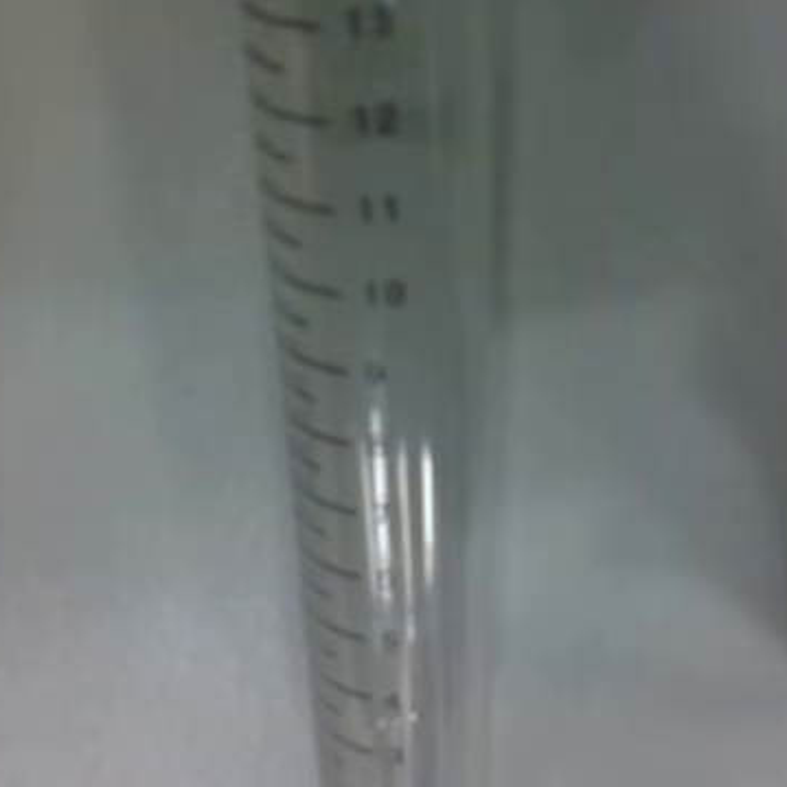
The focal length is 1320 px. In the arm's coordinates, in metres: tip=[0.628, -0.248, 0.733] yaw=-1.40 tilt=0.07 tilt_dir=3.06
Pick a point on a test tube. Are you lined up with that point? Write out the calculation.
Test tube: at (356, 351)
Going straight down, the gripper lands at: (401, 608)
Gap right in the image: about -0.004 m
Gap up in the image: about 0.029 m
Image right, in the arm's axes = (cos(yaw), sin(yaw)) = (cos(-1.40), sin(-1.40)) = (0.170, -0.985)
Image up, in the arm's axes = (-sin(yaw), cos(yaw)) = (0.985, 0.170)
Move = gap right * image right + gap up * image up = -0.004 * (0.170, -0.985) + 0.029 * (0.985, 0.170) = (0.028, 0.009) m
New position = tip + move = (0.628, -0.248) + (0.028, 0.009) = (0.656, -0.239) m
Length of the move = sqrt(0.028^2 + 0.009^2) = 0.029 m
Lined up (within 0.02 m)? 0.029 >= 0.02, so no
